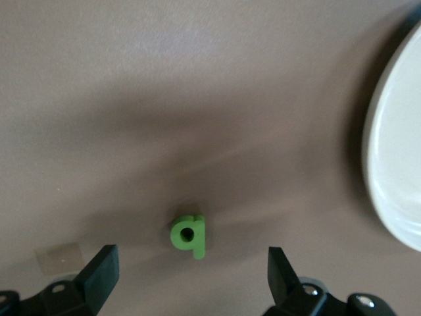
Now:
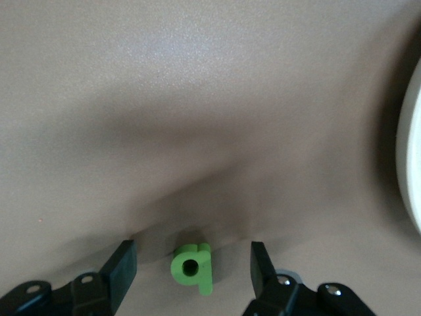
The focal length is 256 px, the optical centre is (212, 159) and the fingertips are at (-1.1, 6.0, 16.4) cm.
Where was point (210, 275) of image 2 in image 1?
[204, 242]
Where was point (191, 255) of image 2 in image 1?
[188, 224]
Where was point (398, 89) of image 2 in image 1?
[367, 93]
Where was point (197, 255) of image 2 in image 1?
[193, 225]
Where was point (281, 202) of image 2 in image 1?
[267, 183]
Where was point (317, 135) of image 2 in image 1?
[299, 128]
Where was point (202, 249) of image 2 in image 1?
[198, 220]
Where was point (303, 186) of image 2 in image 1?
[285, 170]
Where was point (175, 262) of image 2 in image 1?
[174, 229]
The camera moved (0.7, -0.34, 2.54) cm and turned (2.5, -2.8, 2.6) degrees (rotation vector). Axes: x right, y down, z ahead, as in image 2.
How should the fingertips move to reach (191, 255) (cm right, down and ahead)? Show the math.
Match in image 1: (188, 224)
Lens distortion: small
With the camera's turn undone = (188, 224) rotated by (-2.5, 2.8, -2.6) degrees = (204, 237)
Disparity in y = 237 - 255 = -18 px
Pixels from centre = 237 - 159 = 78 px
Depth = (focal length * move down - pixels from centre * move ahead) / disparity = (256 * (-0.34) - 78 * 2.54) / (-18) = (-87.04 - 198.12) / (-18) = -285.16 / (-18) = 15.8 cm
Right of the camera = (x - centre x) * depth / focal length = (191 - 212) * 15.8 / 256 = -1.3 cm
Down from the camera = (y - centre y) * depth / focal length = (255 - 159) * 15.8 / 256 = 5.9 cm
From the fingertips = (right, down, depth) - fingertips = (-1.3, 5.9, 15.8) - (-1.1, 6.0, 16.4) = (-0.2, -0.1, -0.6) cm
Is that point where the fingertips would close? yes
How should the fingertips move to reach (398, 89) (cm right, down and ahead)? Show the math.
Match in image 1: (367, 93)
Lens distortion: small
With the camera's turn undone = (367, 93) rotated by (-2.5, 2.8, -2.6) degrees = (380, 96)
Disparity in x = 380 - 398 = -18 px
Pixels from centre = 380 - 212 = 168 px
Depth = (focal length * move right - pixels from centre * move ahead) / disparity = (256 * 0.7 - 168 * 2.54) / (-18) = (179.2 - 426.72) / (-18) = -247.52 / (-18) = 13.8 cm
Right of the camera ≈ 10.2 cm
Down from the camera ≈ -3.8 cm
From the fingertips = (right, down, depth) - fingertips = (10.2, -3.8, 13.8) - (-1.1, 6.0, 16.4) = (11.3, -9.8, -2.6) cm
Is that point where the fingertips would close? no
